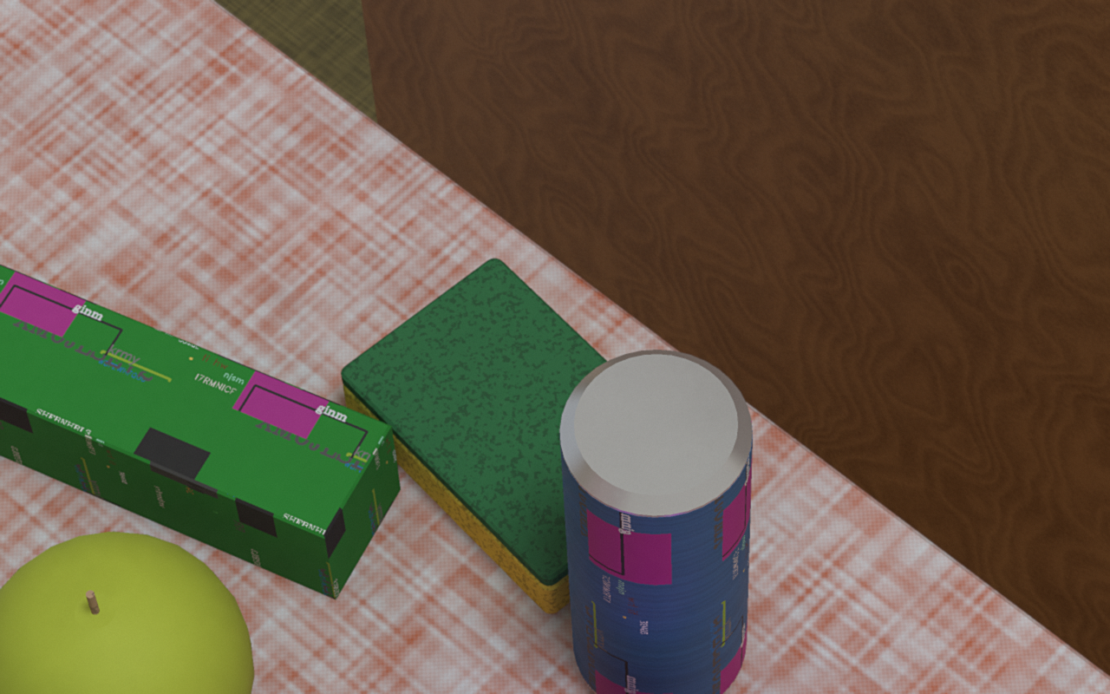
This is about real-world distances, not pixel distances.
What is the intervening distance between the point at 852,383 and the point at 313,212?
0.306 meters

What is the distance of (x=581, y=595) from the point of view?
1012 millimetres

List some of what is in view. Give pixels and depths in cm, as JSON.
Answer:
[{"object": "can", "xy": [657, 524], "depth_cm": 95.0}]

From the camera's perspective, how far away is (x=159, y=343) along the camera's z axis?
3.564 ft

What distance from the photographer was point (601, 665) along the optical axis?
1.037 meters

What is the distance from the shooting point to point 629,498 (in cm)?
94.6

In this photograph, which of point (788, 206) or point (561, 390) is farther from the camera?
point (788, 206)

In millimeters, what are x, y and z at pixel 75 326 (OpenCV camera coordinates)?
(-150, -6, 1090)

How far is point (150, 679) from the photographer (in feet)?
3.258

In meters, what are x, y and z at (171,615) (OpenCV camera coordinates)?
(-0.110, 0.077, 1.001)

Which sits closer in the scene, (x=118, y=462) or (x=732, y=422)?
(x=732, y=422)

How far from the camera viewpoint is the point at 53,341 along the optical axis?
42.83 inches

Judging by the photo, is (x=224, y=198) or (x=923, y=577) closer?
(x=923, y=577)

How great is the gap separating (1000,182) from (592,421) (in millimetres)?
291

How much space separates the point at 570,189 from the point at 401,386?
372mm

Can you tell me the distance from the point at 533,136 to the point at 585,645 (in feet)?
1.455

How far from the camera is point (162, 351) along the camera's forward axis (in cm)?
108.4

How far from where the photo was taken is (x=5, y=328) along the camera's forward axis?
1091mm
